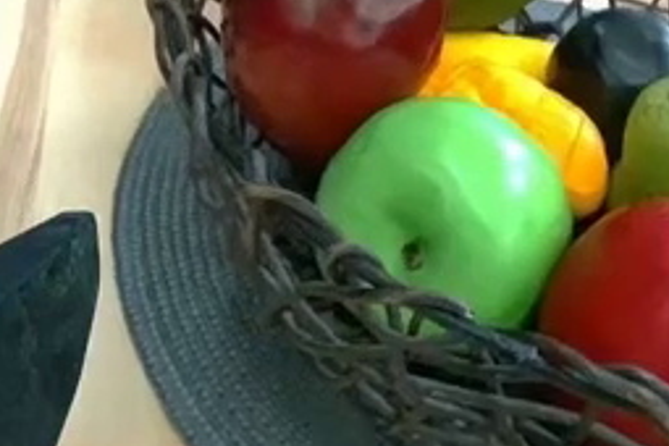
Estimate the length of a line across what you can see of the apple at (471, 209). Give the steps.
Actual size ≈ 7.1 cm
Edges: (350, 142), (556, 256)
Size in the image = √((556 − 350)² + (256 − 142)²) = 235 px
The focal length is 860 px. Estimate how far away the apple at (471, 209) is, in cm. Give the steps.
Depth = focal length × actual size ÷ size in the image = 860 × 7.1 ÷ 235 = 26.0 cm
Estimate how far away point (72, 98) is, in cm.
38.4
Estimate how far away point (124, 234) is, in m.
0.322
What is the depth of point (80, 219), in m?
0.104
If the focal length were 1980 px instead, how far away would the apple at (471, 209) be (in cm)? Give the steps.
Depth = focal length × actual size ÷ size in the image = 1980 × 7.1 ÷ 235 = 59.8 cm
